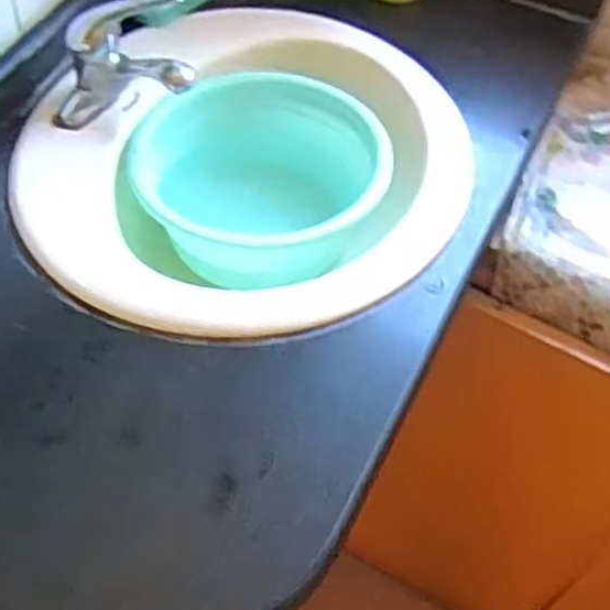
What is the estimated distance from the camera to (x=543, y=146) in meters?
0.912

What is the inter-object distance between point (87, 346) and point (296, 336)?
180mm

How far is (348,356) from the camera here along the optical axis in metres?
0.682

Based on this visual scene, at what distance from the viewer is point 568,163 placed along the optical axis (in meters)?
0.901

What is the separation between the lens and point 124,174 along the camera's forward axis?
0.803 meters

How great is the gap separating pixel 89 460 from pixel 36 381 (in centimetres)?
9.0

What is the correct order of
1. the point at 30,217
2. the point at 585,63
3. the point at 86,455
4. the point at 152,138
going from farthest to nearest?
the point at 585,63 → the point at 152,138 → the point at 30,217 → the point at 86,455

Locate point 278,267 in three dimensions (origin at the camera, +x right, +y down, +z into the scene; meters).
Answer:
(-0.028, -0.031, 0.772)

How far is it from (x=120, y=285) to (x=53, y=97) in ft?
0.872

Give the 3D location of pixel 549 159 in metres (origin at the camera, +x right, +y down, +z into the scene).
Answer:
(0.260, -0.147, 0.904)

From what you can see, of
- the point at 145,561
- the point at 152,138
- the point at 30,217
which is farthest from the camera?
the point at 152,138

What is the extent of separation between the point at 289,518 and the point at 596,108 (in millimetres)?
641

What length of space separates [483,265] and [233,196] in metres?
0.257

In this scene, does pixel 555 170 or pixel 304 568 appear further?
pixel 555 170

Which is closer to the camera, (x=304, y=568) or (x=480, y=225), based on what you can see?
(x=304, y=568)

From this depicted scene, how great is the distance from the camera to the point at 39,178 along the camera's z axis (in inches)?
30.71

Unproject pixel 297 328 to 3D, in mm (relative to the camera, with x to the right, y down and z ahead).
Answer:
(-8, 25, 703)

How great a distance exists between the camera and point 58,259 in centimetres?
71.1

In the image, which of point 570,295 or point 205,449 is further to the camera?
point 570,295

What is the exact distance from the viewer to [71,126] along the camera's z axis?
82.1cm

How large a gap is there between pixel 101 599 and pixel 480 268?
496 millimetres

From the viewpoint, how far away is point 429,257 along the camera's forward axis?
757 millimetres

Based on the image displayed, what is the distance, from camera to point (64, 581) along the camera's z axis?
521 mm
